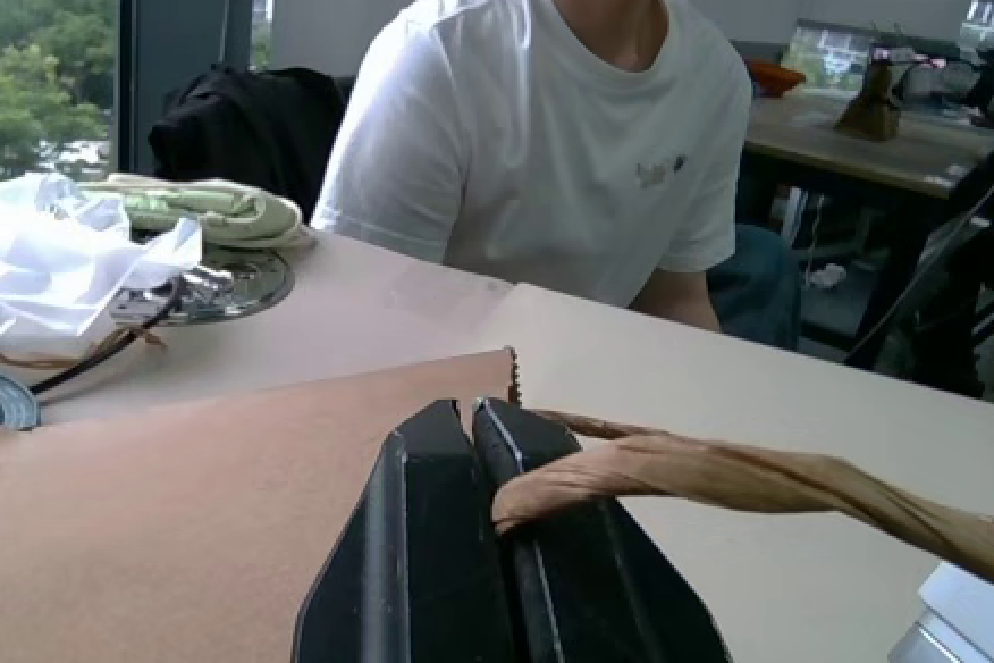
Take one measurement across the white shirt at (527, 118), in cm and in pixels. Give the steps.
True size ≈ 39.1 cm
Endpoints: (362, 70), (736, 180)
Size in pixels = sqrt((736 - 362)^2 + (180 - 70)^2) = 390 px
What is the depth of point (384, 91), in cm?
83.1
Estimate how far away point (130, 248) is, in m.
0.539
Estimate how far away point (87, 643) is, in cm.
15.3
